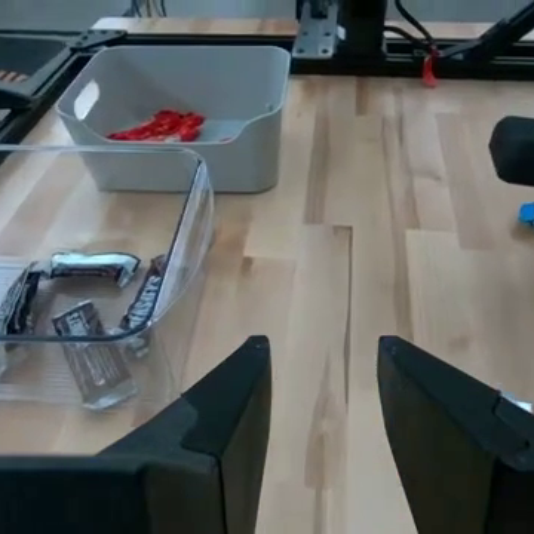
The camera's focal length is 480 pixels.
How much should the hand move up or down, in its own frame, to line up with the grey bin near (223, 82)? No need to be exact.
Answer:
In the tool frame, the vertical correction needed to align with the grey bin near (223, 82) is 70 mm up.
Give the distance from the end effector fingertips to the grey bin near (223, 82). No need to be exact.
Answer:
The grey bin is located 446 mm from the end effector's fingertips.
